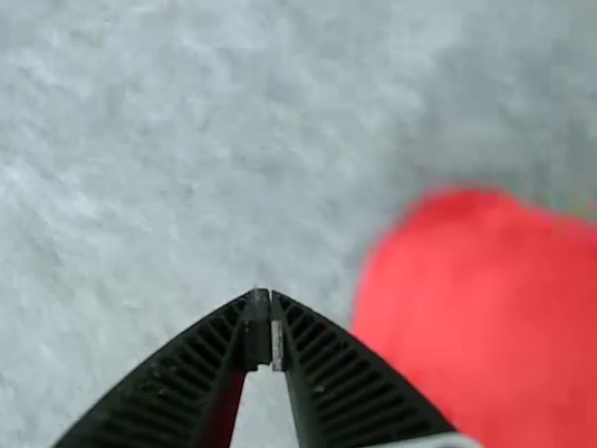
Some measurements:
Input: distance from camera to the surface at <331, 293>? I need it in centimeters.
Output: About 20.9 centimeters.
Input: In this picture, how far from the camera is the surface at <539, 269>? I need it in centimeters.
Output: About 20.4 centimeters.
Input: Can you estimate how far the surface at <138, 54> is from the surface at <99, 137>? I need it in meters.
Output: About 0.035 meters.
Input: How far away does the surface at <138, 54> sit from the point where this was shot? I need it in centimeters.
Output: About 18.7 centimeters.
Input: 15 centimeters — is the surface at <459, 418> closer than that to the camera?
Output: No.
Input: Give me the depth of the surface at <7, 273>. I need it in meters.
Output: About 0.207 meters.
